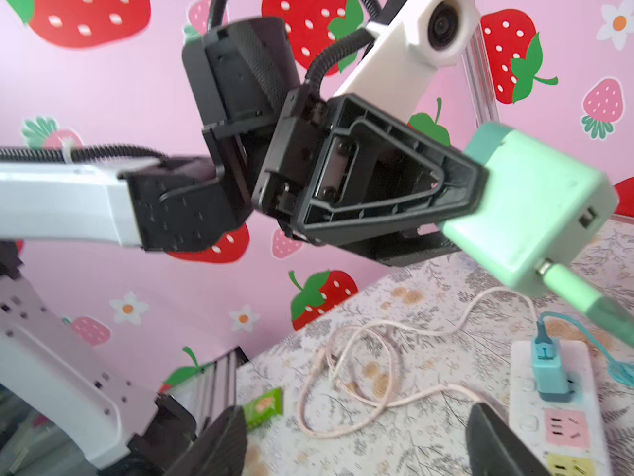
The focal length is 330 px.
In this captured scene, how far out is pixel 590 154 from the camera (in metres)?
0.536

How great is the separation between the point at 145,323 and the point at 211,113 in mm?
576

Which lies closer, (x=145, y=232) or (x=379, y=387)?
(x=145, y=232)

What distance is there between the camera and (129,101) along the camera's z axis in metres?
0.593

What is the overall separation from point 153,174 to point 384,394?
0.380 m

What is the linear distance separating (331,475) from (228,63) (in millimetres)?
416

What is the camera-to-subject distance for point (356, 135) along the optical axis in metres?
0.150

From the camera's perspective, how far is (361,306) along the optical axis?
64.9cm

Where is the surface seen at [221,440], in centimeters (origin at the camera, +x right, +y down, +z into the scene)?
(-2.2, 4.6, 8.3)

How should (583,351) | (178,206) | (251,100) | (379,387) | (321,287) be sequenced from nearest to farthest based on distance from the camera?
(251,100)
(178,206)
(583,351)
(379,387)
(321,287)

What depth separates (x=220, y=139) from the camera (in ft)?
0.790

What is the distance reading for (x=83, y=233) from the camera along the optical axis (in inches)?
10.66

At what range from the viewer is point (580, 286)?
0.081 meters

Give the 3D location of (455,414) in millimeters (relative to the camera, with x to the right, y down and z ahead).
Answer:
(166, 197, 371)

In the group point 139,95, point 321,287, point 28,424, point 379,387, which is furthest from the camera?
point 28,424

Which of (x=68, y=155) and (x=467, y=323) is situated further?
(x=467, y=323)

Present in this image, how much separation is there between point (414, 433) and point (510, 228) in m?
0.366

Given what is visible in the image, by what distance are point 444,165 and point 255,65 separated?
15.2 centimetres

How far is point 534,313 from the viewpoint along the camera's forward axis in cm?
42.6

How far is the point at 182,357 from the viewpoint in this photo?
0.726 metres

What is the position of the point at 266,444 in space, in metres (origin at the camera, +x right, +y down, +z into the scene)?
(-0.069, 0.277, 0.483)

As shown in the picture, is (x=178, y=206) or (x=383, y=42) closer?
(x=383, y=42)

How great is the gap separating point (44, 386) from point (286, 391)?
12.29 inches
